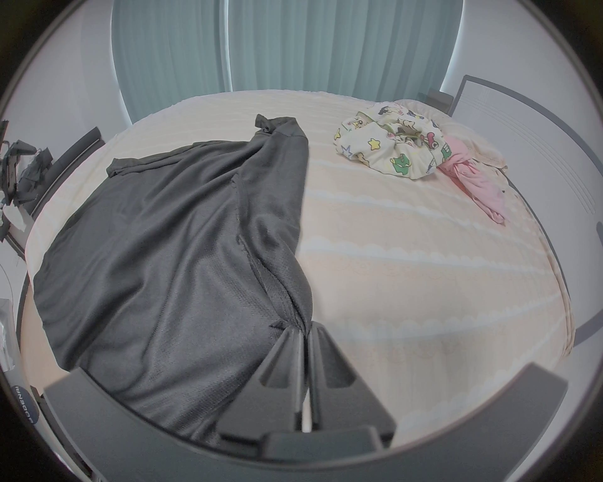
- Work out how far the spot at pixel (274, 201) is from the camera's viewpoint. Use centimeters. Just the number.
= 16.9
- Work out how far the spot at pixel (345, 109) is from the camera's viewpoint. Use centimeters. Just the number.
= 52.2
- Work out how far the spot at pixel (422, 343) is from the camera's viewpoint. Use centimeters. Just the number.
= 10.6
